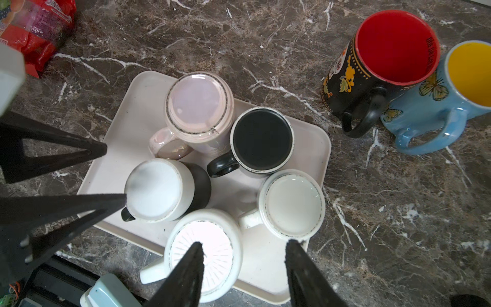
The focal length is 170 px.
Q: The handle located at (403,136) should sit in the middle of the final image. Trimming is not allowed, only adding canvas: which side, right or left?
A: right
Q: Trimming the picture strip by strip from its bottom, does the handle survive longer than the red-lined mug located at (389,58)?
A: no
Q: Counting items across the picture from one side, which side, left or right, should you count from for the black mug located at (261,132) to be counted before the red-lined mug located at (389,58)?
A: left
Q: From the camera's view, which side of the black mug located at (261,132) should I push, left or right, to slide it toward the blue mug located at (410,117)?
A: left
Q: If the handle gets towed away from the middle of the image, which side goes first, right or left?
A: right
